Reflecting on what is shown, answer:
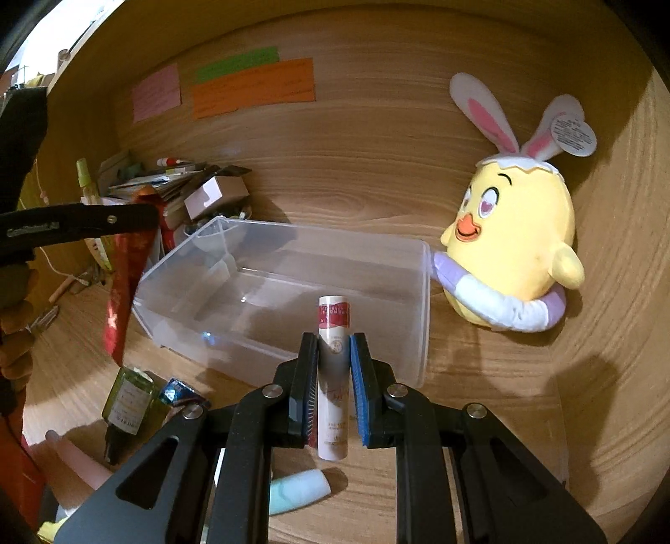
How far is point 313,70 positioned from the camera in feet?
0.828

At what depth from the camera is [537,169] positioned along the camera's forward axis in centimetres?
15.8

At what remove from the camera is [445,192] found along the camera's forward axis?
0.304 meters

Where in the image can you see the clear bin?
(293, 293)

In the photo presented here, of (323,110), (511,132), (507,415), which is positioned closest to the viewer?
(507,415)

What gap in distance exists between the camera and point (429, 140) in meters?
0.272

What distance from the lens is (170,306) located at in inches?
9.68

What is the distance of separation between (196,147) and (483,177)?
1.391 feet

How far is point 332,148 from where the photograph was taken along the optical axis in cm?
31.5

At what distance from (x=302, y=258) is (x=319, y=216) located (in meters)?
0.105

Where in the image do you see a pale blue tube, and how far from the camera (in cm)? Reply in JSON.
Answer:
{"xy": [297, 490], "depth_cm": 12.7}

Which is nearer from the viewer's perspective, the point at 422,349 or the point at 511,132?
the point at 422,349

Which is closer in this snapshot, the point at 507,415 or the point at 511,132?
the point at 507,415

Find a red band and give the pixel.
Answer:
(334, 314)

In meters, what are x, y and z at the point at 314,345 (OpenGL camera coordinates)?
(-0.007, -0.029, -0.108)

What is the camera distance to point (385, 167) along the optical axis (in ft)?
1.021

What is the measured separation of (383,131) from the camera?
28.3 centimetres

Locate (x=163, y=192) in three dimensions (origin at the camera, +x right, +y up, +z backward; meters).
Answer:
(-0.240, 0.123, -0.300)

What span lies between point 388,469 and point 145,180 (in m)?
0.460

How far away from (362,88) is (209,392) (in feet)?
1.222

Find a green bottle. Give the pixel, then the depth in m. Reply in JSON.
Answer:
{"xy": [126, 406], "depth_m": 0.137}
